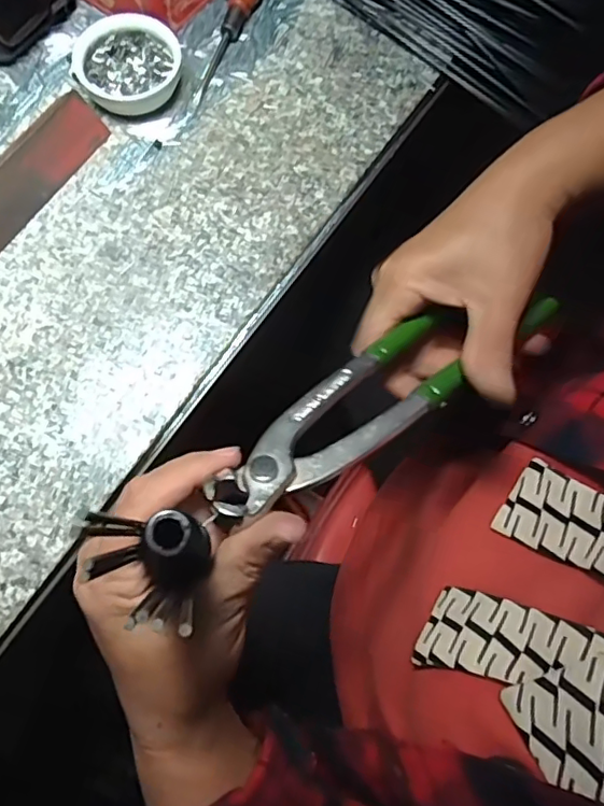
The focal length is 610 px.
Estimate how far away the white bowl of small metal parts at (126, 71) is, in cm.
42.6
